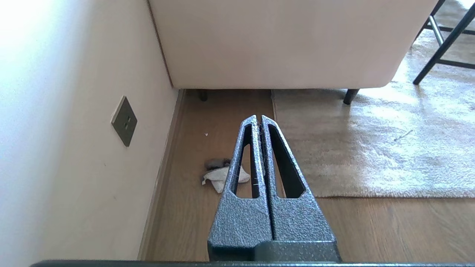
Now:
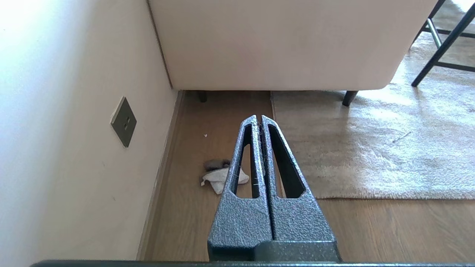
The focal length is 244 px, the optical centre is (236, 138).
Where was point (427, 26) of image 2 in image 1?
[429, 23]
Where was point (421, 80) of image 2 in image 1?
[423, 78]
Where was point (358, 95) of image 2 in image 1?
[359, 93]
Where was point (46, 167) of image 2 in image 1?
[46, 167]
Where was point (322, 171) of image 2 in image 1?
[323, 170]
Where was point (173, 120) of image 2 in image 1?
[173, 119]
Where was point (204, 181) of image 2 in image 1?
[205, 180]
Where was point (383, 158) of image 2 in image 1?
[385, 156]
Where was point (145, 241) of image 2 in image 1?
[146, 240]
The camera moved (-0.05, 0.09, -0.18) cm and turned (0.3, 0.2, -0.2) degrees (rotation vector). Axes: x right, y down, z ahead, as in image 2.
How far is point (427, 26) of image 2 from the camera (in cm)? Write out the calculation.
Match in image 1: (429, 23)
Lens distortion: small
Corrected for the turn = (429, 23) rotated by (-0.3, -0.2, 0.2) degrees = (428, 26)
Parallax in x = 428 - 427 = 1 px, too small to triangulate
Estimated depth ~ 125.1 cm
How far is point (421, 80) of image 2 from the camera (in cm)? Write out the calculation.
Match in image 1: (423, 78)
Lens distortion: small
Corrected for the turn = (423, 78) rotated by (-0.3, -0.2, 0.2) degrees = (422, 80)
Parallax in x = 422 - 421 = 1 px, too small to triangulate
Estimated depth ~ 115.5 cm
